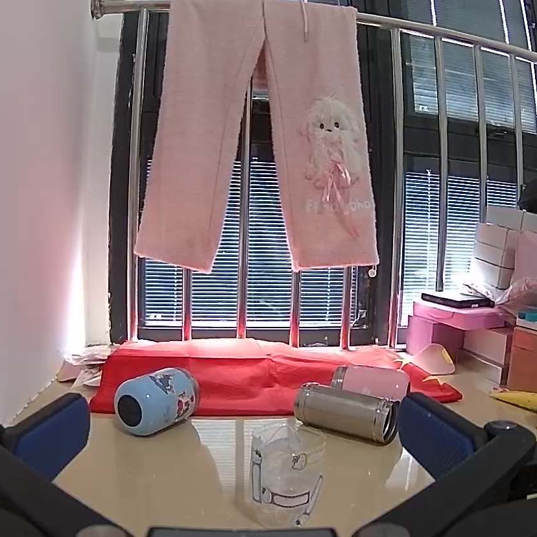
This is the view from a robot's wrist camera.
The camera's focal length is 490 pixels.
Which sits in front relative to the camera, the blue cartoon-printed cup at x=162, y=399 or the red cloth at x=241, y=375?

the blue cartoon-printed cup

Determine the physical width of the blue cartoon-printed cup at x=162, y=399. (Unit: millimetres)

79 mm

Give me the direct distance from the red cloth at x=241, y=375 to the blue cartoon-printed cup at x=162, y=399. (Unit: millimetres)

262 mm

